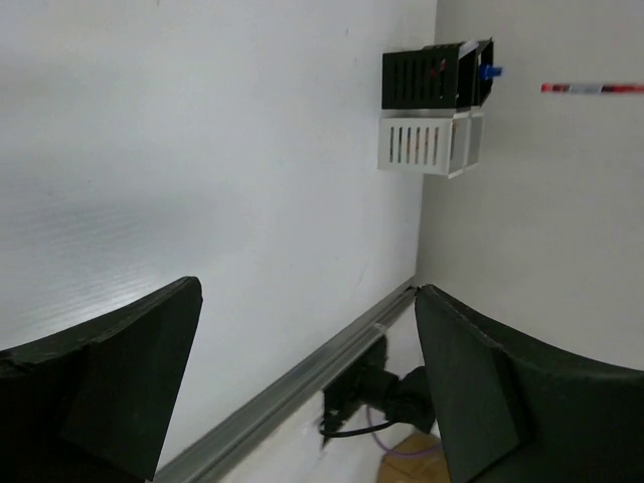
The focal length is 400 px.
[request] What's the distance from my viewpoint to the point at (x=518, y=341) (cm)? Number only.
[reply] 8.8
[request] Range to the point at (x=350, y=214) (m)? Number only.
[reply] 0.547
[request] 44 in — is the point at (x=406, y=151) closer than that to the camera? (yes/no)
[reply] Yes.
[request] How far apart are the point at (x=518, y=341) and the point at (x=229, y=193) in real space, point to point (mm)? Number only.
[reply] 306
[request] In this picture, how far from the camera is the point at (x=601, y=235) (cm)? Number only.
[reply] 65.0
